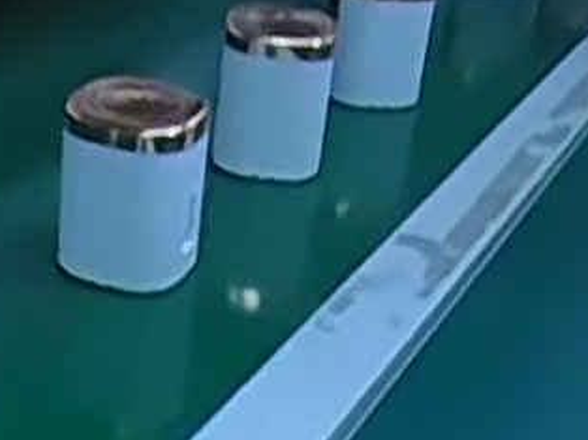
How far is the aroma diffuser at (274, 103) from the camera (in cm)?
70.6
